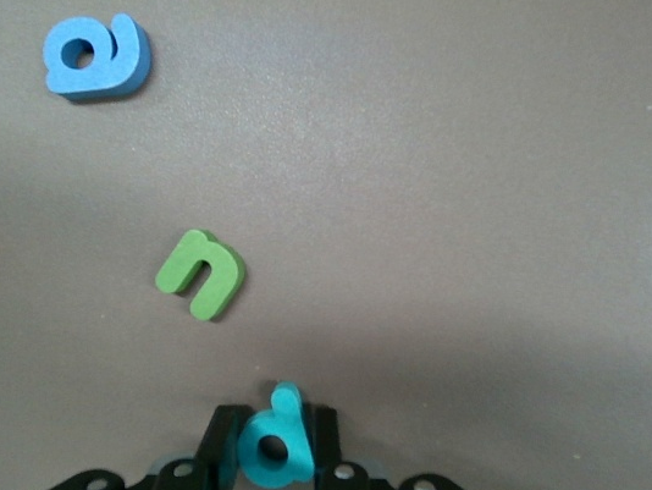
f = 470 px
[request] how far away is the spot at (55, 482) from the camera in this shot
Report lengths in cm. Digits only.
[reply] 16.3
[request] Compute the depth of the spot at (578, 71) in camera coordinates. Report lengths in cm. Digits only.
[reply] 15.3
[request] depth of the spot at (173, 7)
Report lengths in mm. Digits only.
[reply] 162
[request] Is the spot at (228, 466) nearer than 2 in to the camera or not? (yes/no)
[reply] No
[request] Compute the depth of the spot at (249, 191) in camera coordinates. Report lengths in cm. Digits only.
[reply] 15.9
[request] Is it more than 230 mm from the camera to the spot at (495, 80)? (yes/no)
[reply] No
